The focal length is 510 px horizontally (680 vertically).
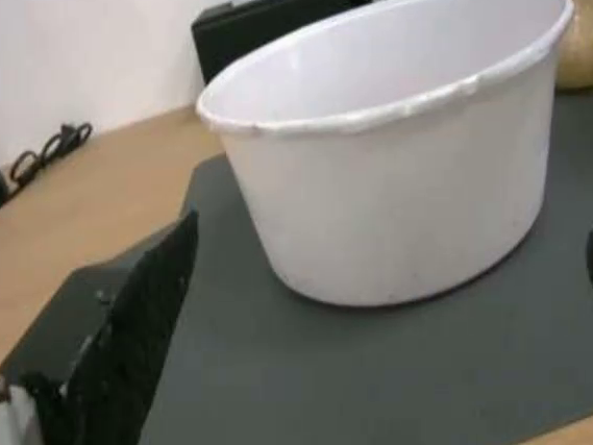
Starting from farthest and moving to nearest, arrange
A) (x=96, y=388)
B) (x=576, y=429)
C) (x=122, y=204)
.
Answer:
1. (x=122, y=204)
2. (x=576, y=429)
3. (x=96, y=388)

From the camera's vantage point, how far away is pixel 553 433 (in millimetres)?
187

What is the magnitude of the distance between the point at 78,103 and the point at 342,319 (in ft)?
2.133

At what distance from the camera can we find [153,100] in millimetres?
800

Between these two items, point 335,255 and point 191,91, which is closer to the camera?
point 335,255

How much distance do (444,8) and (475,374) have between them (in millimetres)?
244

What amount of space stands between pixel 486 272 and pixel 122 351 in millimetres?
222

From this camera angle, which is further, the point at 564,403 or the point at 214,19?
the point at 214,19

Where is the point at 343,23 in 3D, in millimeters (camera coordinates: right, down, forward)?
(39, -120, 410)

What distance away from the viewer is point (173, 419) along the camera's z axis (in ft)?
0.858

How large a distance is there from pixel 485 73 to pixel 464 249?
0.238 ft

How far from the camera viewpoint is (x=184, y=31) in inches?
30.36

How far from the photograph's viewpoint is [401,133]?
0.719 feet

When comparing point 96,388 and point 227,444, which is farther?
point 227,444

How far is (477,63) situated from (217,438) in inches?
10.55

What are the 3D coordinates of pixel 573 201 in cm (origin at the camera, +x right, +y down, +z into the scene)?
(17.1, -1.0, 29.5)

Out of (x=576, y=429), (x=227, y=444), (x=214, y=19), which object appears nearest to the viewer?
(x=576, y=429)

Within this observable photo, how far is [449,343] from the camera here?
0.239 metres

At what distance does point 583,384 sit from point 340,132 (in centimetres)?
13.0

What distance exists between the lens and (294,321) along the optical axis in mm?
292

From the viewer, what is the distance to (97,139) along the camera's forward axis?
2.564 feet

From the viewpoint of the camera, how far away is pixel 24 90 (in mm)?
791

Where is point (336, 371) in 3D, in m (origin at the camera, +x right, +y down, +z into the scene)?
(0.020, 0.056, 0.251)
